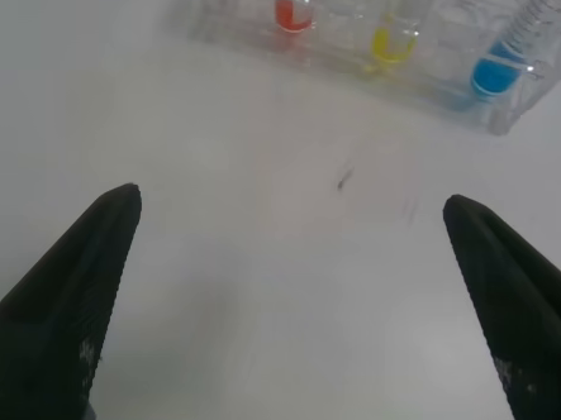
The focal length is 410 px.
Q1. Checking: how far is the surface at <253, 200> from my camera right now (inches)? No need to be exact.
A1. I'd say 12 in.

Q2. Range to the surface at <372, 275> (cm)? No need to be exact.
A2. That's 28 cm.

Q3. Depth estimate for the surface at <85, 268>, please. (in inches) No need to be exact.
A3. Looks like 3 in.

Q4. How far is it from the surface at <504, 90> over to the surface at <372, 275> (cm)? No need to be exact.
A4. ~15 cm

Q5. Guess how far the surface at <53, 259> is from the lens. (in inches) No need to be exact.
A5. 3 in or so.

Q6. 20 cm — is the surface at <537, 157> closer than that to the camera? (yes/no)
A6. no

